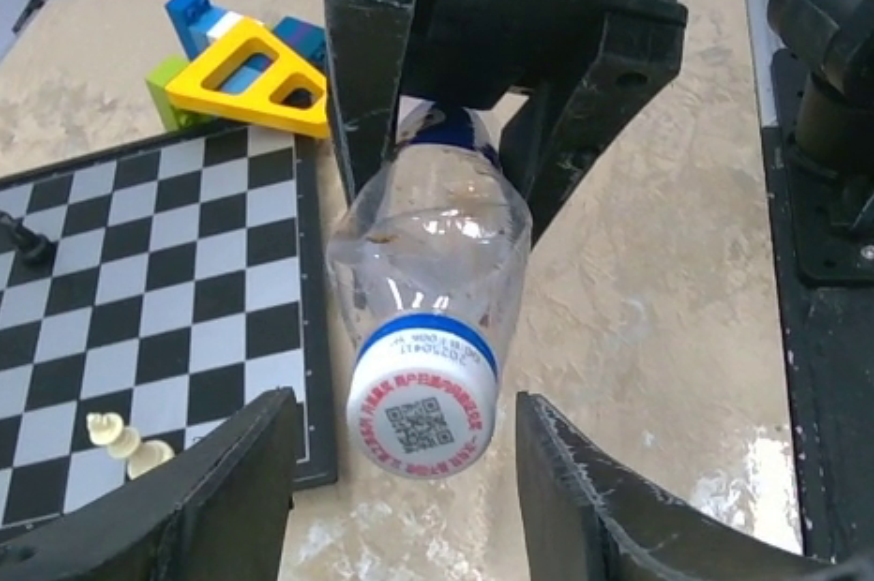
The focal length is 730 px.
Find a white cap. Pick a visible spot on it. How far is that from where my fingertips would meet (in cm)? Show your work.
Where the fingertips would meet: at (402, 413), depth ≈ 14.8 cm
White cap: at (424, 375), depth ≈ 13.7 cm
Forward = object depth − fingertip depth = 13.7 − 14.8 = -1.1 cm
Right of the fingertips ≈ 0.5 cm
Down from the fingertips ≈ -0.9 cm
Distance = √(forward² + right² + down²) = √((-1.1)² + 0.5² + (-0.9)²) = 1.5 cm
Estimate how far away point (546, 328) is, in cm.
43.3
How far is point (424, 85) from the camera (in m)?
0.238
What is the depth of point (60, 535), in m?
0.082
